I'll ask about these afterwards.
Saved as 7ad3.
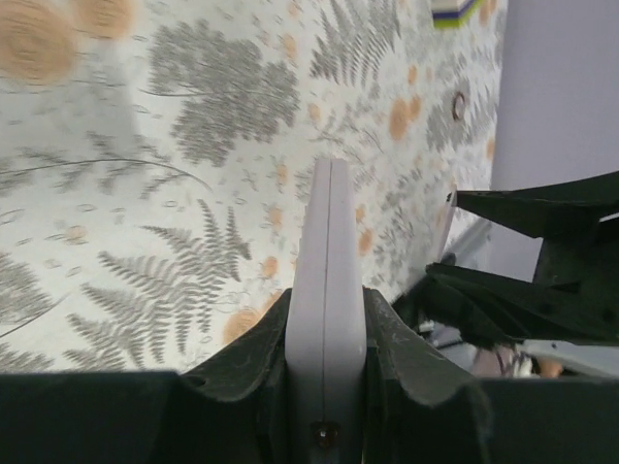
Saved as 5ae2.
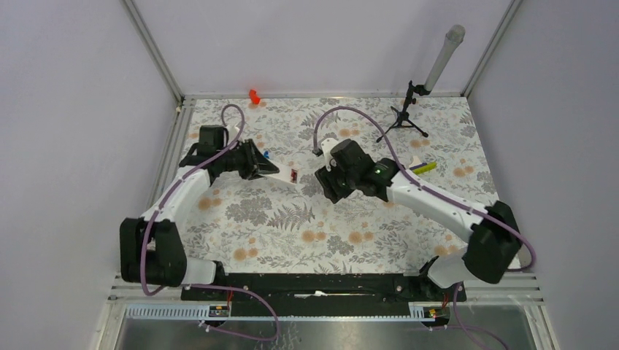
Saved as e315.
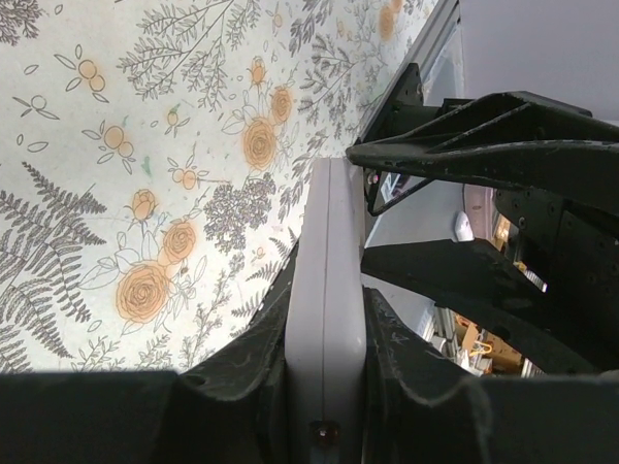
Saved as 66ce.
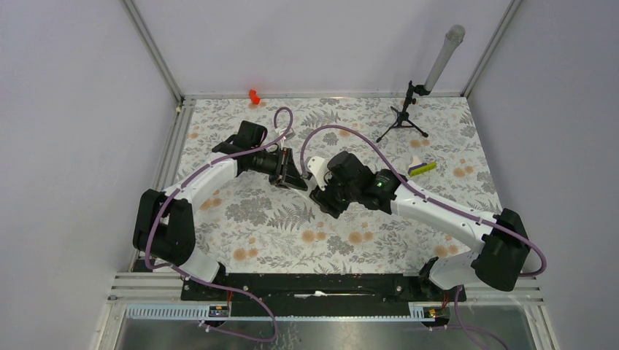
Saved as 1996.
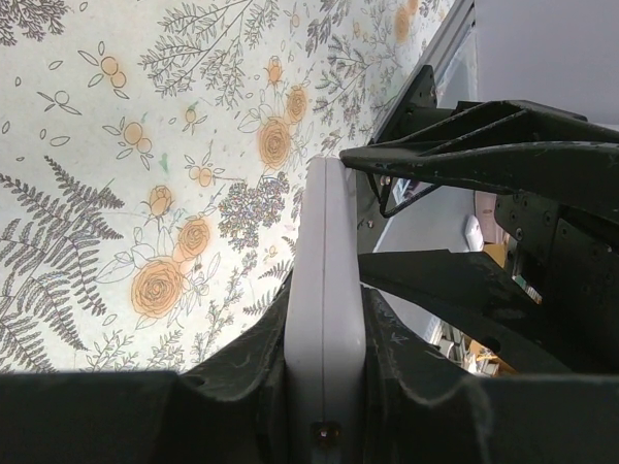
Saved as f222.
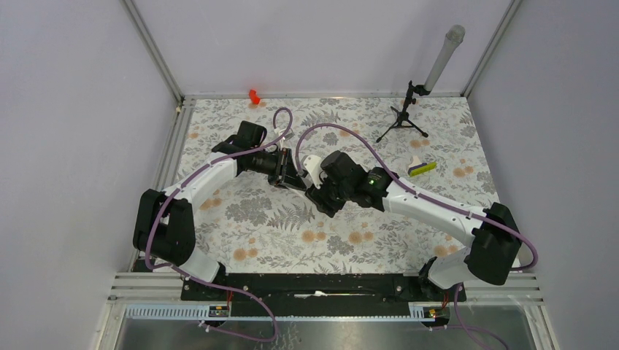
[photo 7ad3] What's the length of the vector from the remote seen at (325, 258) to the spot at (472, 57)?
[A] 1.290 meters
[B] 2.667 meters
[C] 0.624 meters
[C]
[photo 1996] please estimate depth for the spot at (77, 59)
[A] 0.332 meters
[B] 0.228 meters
[B]
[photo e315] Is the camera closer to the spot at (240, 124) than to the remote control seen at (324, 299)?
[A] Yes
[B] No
[B]
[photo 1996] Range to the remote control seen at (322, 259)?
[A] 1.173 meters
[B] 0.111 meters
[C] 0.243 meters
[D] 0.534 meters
[B]
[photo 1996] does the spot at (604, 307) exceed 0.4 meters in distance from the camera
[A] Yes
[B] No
[B]
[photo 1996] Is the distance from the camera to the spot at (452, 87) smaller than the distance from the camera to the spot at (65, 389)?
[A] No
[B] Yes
[A]
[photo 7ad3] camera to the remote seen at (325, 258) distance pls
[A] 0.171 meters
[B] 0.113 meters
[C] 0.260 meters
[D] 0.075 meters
[B]
